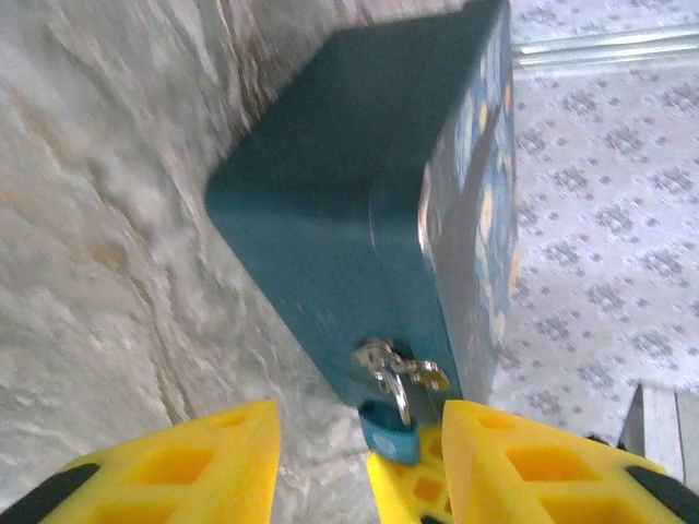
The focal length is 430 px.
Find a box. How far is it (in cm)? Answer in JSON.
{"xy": [328, 197], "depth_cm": 11.3}
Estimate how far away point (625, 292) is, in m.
0.621
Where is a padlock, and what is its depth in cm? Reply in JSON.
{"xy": [390, 433], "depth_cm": 16.8}
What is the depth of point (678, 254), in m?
0.594
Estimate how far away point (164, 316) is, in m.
0.129
